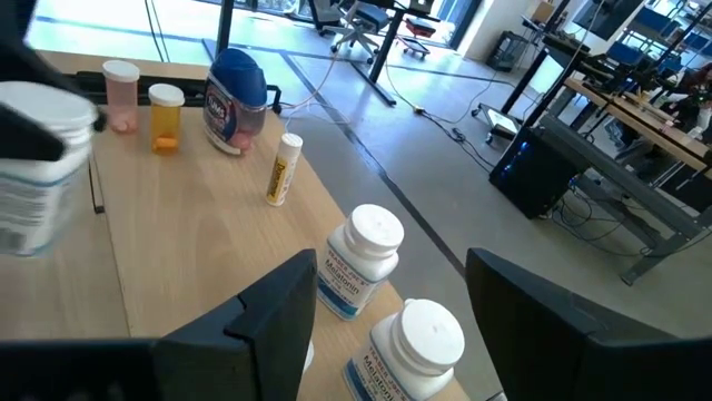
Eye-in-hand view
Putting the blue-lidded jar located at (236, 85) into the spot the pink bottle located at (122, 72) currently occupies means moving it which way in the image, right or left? left
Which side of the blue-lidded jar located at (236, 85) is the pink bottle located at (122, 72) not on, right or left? right
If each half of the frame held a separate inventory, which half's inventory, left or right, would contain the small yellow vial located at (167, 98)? left
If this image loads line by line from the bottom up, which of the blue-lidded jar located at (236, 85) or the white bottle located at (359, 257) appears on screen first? the white bottle
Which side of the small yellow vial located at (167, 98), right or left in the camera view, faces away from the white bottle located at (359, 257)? left
